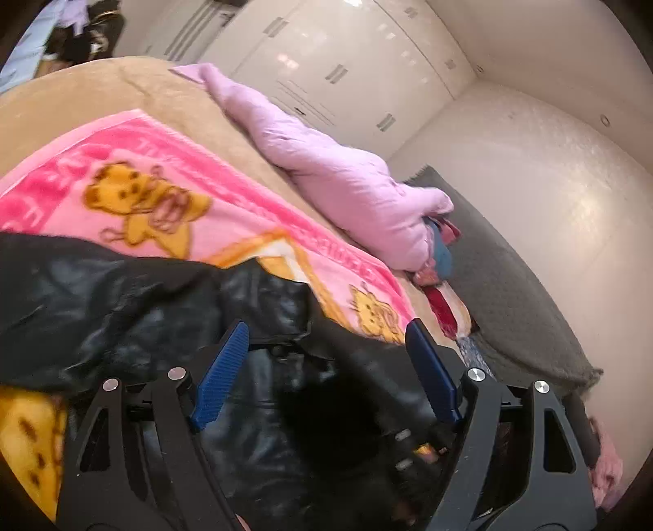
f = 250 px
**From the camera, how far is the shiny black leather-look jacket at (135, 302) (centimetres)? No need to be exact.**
20 cm

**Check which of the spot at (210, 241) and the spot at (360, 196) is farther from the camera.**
The spot at (360, 196)

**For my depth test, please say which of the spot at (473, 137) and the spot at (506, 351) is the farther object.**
The spot at (473, 137)

